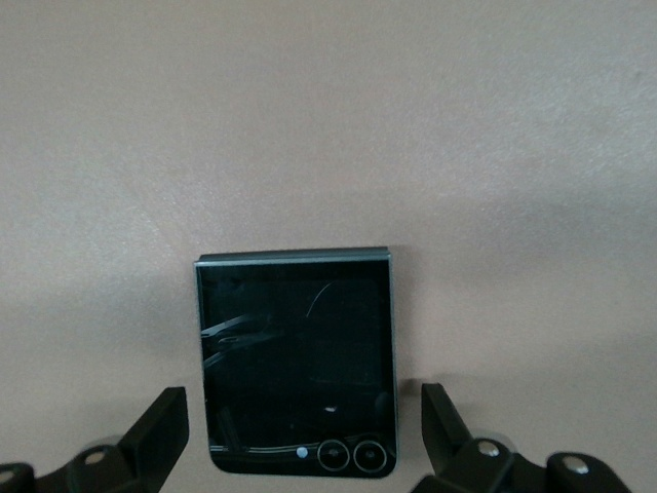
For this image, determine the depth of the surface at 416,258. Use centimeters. 14.7 cm.
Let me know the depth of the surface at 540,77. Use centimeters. 13.9 cm.
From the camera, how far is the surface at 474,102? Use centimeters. 14.2 cm.
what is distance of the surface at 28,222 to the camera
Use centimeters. 16.4 cm.
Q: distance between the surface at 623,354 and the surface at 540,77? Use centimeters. 10.3 cm.
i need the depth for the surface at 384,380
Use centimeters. 13.8 cm.
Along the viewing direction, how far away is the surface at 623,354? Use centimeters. 14.1 cm.
